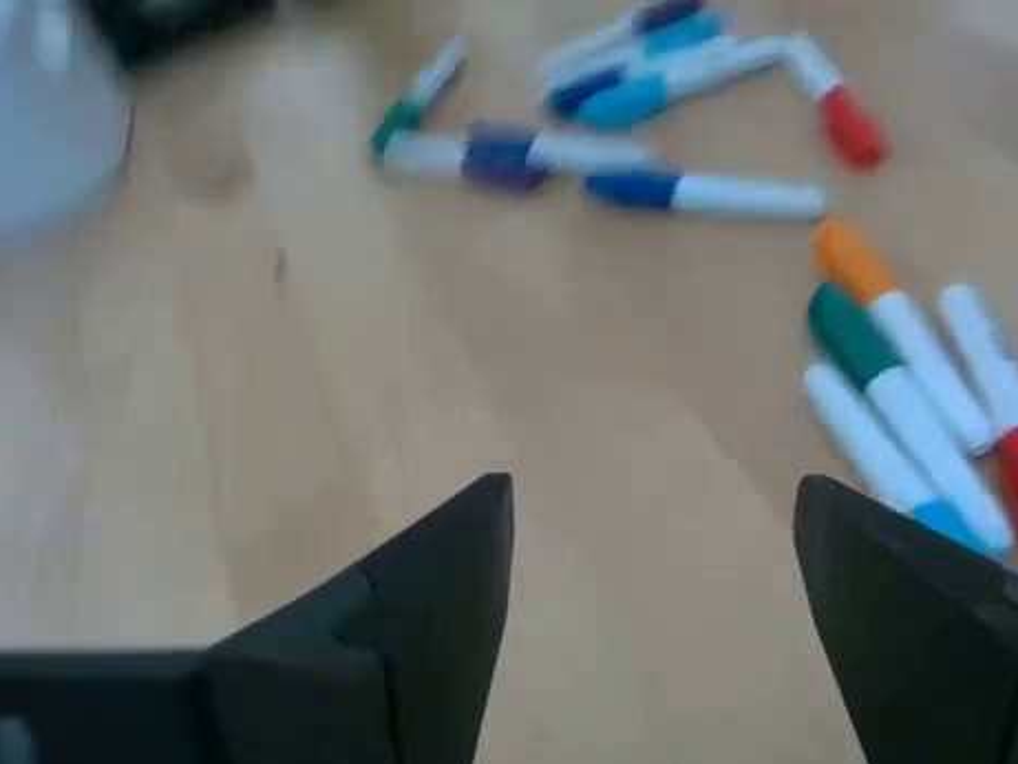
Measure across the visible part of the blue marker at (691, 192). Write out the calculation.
True size ≈ 8.7 cm
Opposite edges: (585, 185), (825, 203)
Size in the image = √((825 - 585)² + (203 - 185)²) = 241 px
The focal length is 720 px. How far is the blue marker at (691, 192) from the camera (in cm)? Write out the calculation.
Distance = focal length · true size / size in the image = 720 · 8.7 / 241 = 26.0 cm
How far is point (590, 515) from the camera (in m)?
0.196
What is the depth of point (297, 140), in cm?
36.6
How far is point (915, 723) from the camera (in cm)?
7.5
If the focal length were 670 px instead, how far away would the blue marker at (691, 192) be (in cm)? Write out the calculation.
Distance = focal length · true size / size in the image = 670 · 8.7 / 241 = 24.2 cm
